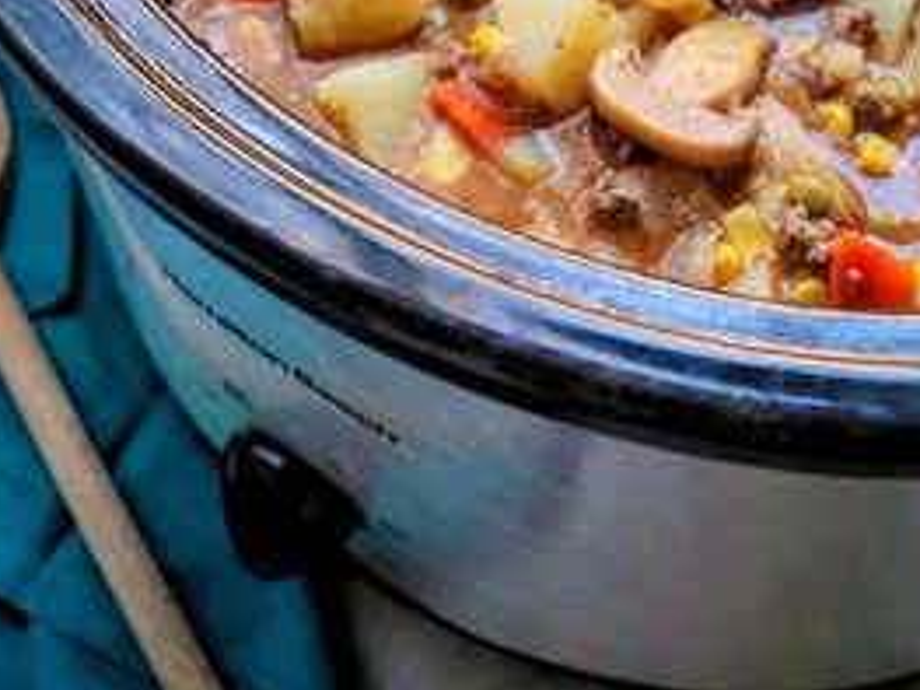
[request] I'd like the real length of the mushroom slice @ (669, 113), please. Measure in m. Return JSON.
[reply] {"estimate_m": 0.035}
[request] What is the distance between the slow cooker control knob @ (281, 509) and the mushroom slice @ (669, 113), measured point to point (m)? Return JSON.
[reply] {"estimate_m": 0.107}
